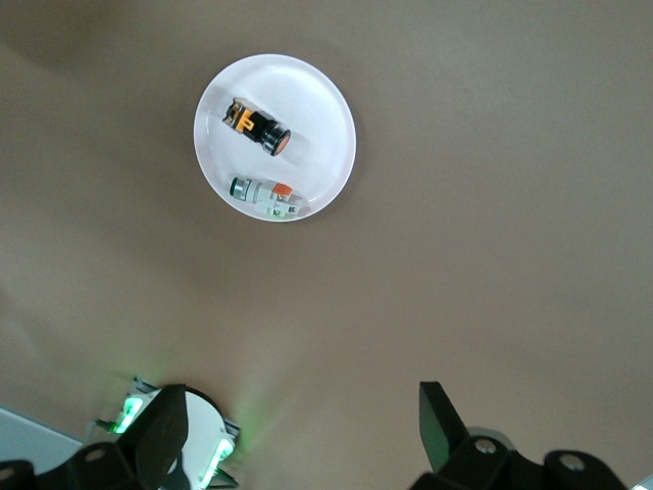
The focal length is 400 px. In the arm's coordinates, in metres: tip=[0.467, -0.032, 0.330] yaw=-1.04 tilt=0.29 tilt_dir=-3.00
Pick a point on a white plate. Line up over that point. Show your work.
White plate: pixel (287, 87)
Spot straight below the gripper: (348, 190)
Error right in the picture ≈ -0.065 m
Error up in the picture ≈ 0.116 m
Picture right, in the arm's axes = (cos(yaw), sin(yaw)) = (cos(-1.04), sin(-1.04)) = (0.506, -0.862)
Picture up, in the arm's axes = (-sin(yaw), cos(yaw)) = (0.862, 0.506)
Move = error right × picture right + error up × picture up = -0.065 × (0.506, -0.862) + 0.116 × (0.862, 0.506) = (0.067, 0.115) m
New position = tip + move = (0.467, -0.032) + (0.067, 0.115) = (0.534, 0.083) m
Distance to move = √(0.067² + 0.115²) = 0.133 m
Lined up before moving (within 0.02 m)? 0.133 ≥ 0.02, so no
